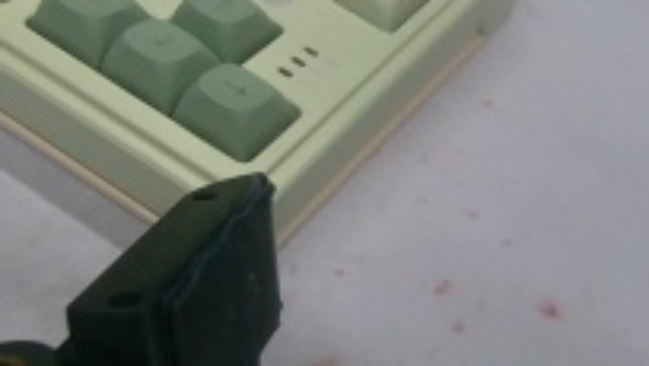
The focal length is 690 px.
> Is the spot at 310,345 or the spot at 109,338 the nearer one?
Looking at the spot at 310,345 and the spot at 109,338, the camera sits closer to the spot at 109,338.
